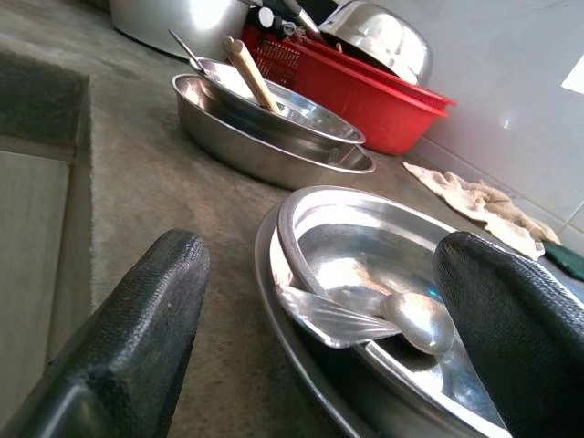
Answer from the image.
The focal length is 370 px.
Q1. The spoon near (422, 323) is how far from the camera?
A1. 16.7 centimeters

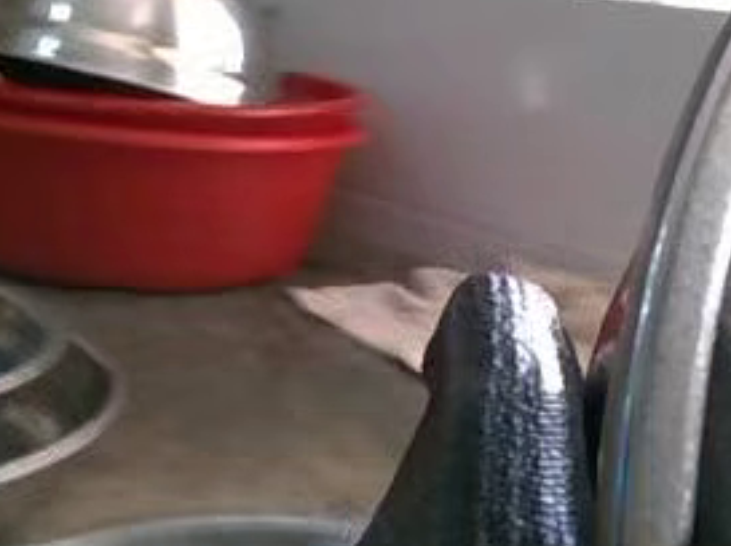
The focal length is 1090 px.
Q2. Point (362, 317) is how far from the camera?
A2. 59.7 centimeters

